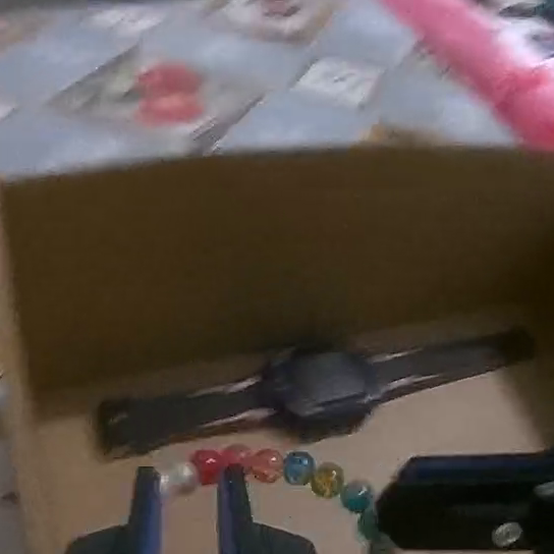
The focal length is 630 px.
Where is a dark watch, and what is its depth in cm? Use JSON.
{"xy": [318, 394], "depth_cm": 27.0}
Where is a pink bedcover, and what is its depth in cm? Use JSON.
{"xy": [550, 109], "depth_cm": 47.0}
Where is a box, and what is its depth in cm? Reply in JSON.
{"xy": [160, 275], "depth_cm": 24.0}
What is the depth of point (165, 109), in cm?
43.6
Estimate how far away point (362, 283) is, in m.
0.280
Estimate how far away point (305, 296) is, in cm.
27.4
